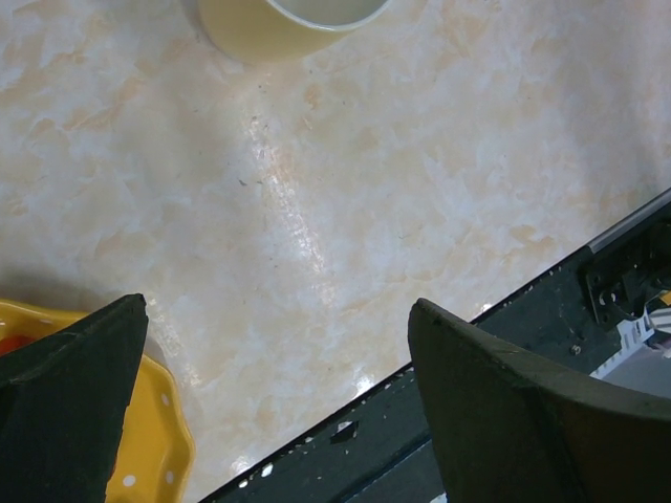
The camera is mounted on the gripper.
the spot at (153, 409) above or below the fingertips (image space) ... below
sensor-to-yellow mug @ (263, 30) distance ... 19.6 centimetres
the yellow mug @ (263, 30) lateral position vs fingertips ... left: 0.4 centimetres
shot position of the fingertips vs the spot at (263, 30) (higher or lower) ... lower
